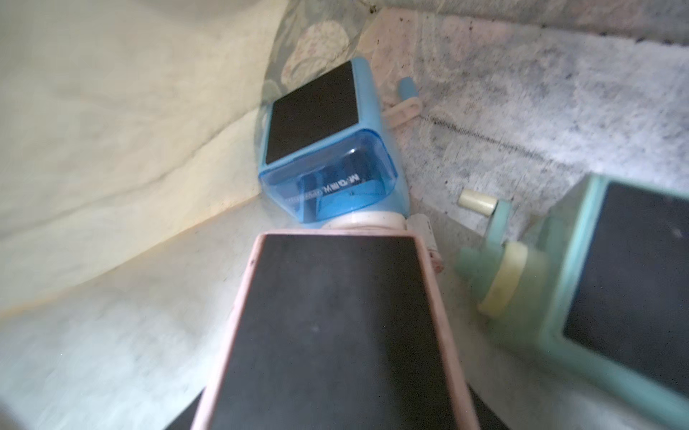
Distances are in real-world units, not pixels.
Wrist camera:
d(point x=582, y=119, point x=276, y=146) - 15 cm
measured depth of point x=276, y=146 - 11 cm
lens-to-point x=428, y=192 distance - 15 cm
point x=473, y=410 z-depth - 6 cm
